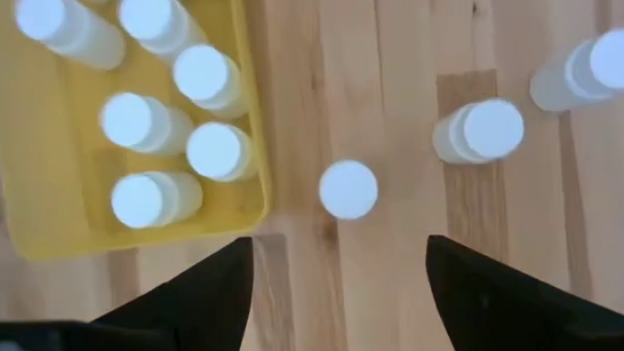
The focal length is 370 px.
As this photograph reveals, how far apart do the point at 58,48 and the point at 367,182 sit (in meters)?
0.24

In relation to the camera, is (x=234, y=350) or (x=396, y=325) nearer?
(x=234, y=350)

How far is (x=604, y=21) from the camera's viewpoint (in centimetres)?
28.5

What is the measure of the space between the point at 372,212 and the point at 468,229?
0.253ft

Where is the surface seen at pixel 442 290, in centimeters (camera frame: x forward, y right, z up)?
(9.3, 3.3, -3.0)

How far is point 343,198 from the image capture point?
0.23 m

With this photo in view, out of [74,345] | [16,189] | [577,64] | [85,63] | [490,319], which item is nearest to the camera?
[74,345]

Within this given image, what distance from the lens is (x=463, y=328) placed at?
0.276 ft

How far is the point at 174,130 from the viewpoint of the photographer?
10.54 inches

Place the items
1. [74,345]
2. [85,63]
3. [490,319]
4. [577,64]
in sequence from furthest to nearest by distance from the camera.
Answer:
[85,63]
[577,64]
[490,319]
[74,345]

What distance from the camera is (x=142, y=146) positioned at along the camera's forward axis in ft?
0.81

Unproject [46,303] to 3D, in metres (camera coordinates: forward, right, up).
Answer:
(0.322, -0.237, -0.114)

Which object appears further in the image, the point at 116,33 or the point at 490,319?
the point at 116,33

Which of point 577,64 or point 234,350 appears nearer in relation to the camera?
point 234,350

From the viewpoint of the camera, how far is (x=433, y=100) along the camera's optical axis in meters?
0.29

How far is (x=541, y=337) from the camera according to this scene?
6.0 cm

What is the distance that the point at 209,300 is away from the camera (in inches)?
2.76

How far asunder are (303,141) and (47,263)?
0.25m

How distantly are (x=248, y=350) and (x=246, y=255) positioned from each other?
25.2cm

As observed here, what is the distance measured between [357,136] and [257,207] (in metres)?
0.10

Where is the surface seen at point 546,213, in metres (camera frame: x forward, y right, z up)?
(0.288, 0.184, -0.030)

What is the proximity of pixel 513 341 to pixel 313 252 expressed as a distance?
242 mm

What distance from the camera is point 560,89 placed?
250mm
